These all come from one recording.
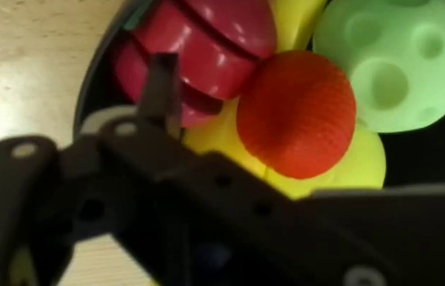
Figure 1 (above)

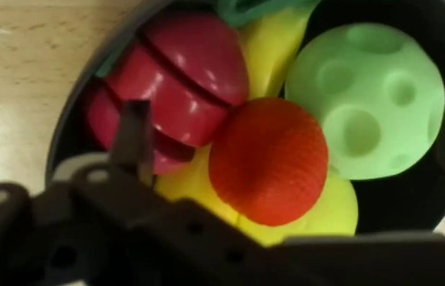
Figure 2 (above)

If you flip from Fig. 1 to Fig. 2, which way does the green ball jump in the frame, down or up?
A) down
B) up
A
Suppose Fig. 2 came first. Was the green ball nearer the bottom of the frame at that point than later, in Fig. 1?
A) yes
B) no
A
